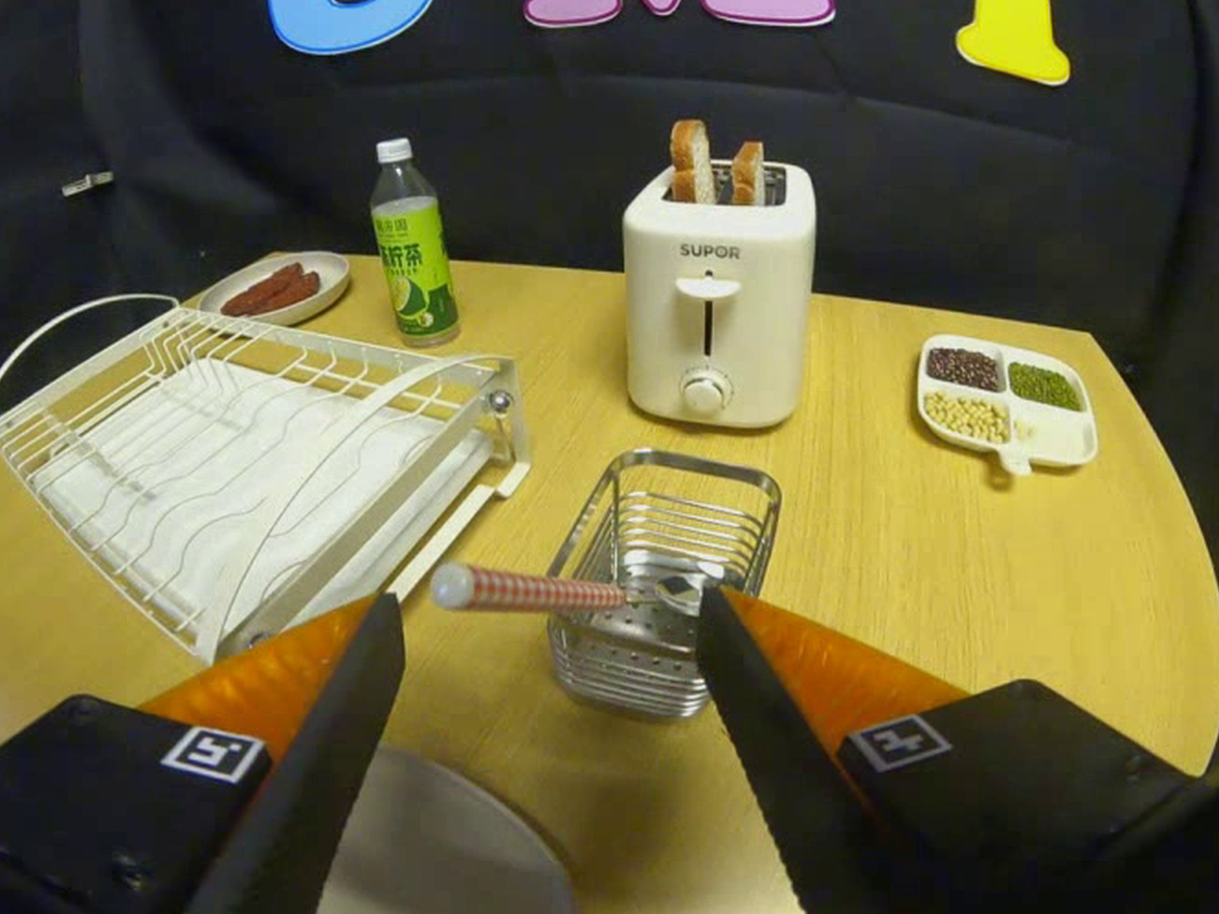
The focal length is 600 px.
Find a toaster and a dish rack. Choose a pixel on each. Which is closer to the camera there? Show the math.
Toaster: pixel (722, 257), depth ≈ 33.3 cm
Dish rack: pixel (248, 454), depth ≈ 40.1 cm
Depths: 33.3 < 40.1
Closer: toaster
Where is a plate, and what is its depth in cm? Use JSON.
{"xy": [322, 261], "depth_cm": 72.0}
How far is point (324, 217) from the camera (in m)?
0.813
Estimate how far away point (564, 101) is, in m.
0.626
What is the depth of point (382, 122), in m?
0.694
